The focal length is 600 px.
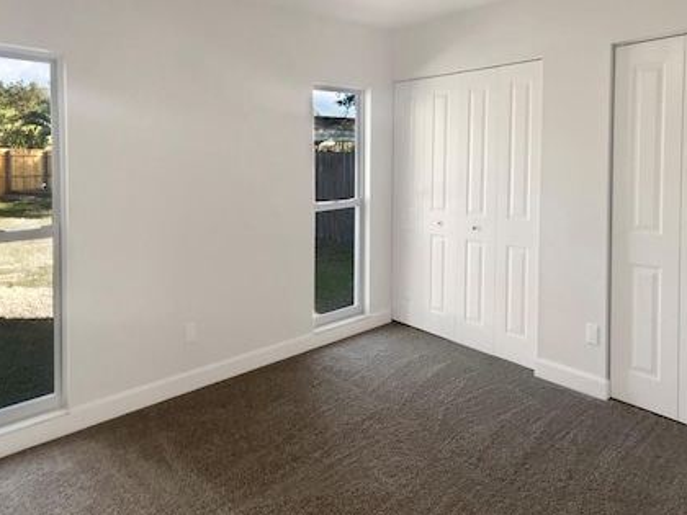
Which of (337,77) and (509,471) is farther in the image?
(337,77)

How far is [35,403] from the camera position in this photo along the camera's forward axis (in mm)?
3279

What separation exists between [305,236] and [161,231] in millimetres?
1214

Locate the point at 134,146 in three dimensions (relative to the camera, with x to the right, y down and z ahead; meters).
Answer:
(-1.20, -0.64, 3.55)

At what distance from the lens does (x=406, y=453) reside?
118 inches

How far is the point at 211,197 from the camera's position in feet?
13.0

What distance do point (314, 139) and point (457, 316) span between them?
1.79 meters

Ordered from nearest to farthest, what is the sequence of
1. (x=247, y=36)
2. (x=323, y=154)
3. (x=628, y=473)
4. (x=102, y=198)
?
(x=628, y=473) → (x=102, y=198) → (x=247, y=36) → (x=323, y=154)

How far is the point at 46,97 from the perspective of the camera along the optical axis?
327 cm

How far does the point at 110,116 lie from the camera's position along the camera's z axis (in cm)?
343

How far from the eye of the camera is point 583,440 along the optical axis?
3110 millimetres

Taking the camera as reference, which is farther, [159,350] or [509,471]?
[159,350]

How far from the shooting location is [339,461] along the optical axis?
293cm

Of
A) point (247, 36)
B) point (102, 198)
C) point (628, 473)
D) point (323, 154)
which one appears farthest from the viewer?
point (323, 154)

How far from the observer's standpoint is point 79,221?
3331 millimetres

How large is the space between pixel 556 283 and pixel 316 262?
1.84 m

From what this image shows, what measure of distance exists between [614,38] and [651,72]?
1.00ft

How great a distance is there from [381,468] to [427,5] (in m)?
3.11

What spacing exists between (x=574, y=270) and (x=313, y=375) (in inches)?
73.5

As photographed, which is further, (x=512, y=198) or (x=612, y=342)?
(x=512, y=198)

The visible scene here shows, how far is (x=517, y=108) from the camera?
4.21 metres

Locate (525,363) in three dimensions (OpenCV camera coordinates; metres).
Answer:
(1.31, 0.76, 4.27)

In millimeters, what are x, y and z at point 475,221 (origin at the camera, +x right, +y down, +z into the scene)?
(1010, -272, 4615)
